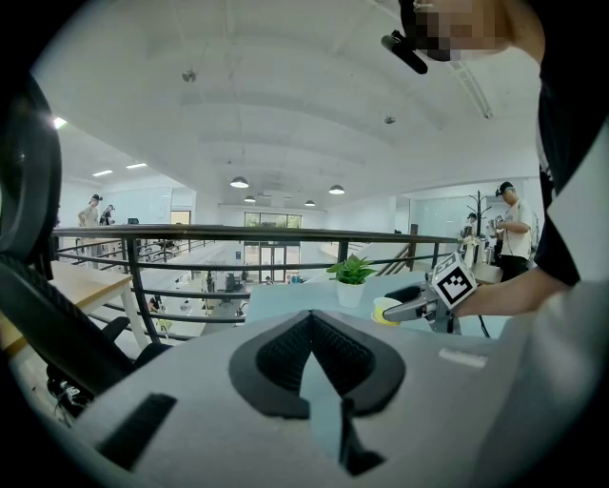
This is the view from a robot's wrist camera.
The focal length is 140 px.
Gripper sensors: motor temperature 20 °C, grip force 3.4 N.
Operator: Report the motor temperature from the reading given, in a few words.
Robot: 20 °C
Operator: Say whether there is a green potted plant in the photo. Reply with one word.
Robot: Yes
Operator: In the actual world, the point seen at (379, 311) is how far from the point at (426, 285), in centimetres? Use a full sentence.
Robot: From the point seen at (379, 311) to the point at (426, 285) it is 12 cm.
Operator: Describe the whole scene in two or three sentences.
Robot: A wide-angle view shows a bright indoor space with white walls and ceiling, seen from an upper level with a dark railing overlooking a floor below. In the foreground are dark gripper jaws, and beyond them a person's arm with a gripper carrying a black-and-white marker reaches over a table with a small potted plant. A few other people stand in the background.
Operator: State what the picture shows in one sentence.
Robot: The picture shows a fisheye view from a gripper in an open, bright indoor workspace, with a person working at a table beside a railing.
